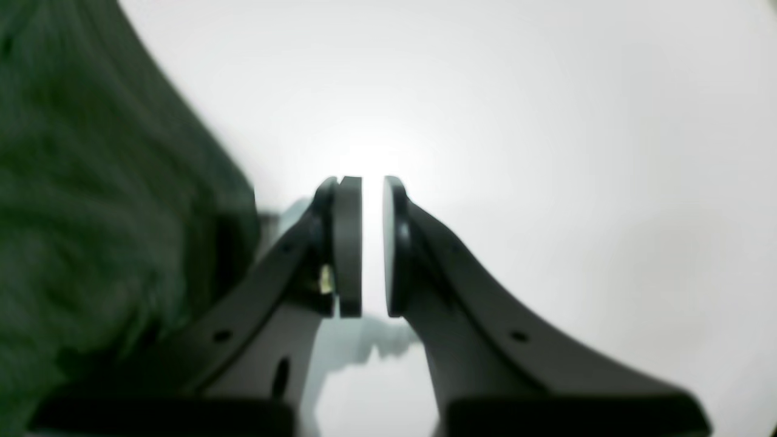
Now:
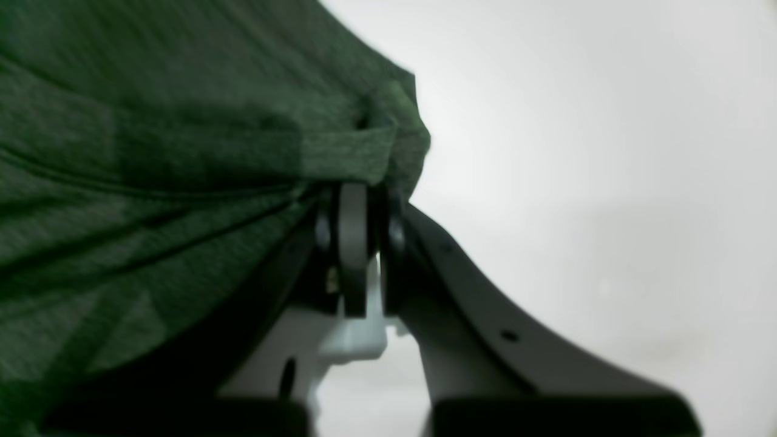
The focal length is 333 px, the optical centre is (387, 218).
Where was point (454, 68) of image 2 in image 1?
[300, 60]
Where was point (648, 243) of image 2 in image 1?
[503, 169]
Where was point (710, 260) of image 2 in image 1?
[566, 176]
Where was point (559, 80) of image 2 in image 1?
[387, 55]
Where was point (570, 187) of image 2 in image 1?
[419, 134]
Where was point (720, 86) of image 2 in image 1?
[524, 36]
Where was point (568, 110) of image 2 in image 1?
[400, 75]
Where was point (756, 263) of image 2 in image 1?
[612, 172]
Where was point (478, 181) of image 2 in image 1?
[340, 141]
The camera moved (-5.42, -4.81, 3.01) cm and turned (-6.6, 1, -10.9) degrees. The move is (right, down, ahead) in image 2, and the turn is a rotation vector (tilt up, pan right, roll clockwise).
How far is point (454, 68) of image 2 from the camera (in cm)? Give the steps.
Same point in image 1: (300, 60)
Lens distortion: small
Without the rotation = (300, 60) rotated by (6.6, -1, 10.9) degrees = (325, -6)
Parallax in x = 325 − 454 = -129 px
Pixels from centre = 325 − 387 = -62 px
Depth = (focal length × move right − pixels from centre × move ahead) ÷ parallax = (333 × (-5.42) − (-62) × 3.01) ÷ (-129) = (-1804.86 − (-186.62)) ÷ (-129) = -1618.24 ÷ (-129) = 12.5 cm
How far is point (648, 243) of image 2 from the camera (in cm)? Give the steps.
Same point in image 1: (503, 169)
Lens distortion: small
Without the rotation = (503, 169) rotated by (6.6, -1, 10.9) degrees = (510, 153)
Parallax in x = 510 − 648 = -138 px
Pixels from centre = 510 − 387 = 123 px
Depth = (focal length × move right − pixels from centre × move ahead) ÷ parallax = (333 × (-5.42) − 123 × 3.01) ÷ (-138) = (-1804.86 − 370.23) ÷ (-138) = -2175.09 ÷ (-138) = 15.8 cm
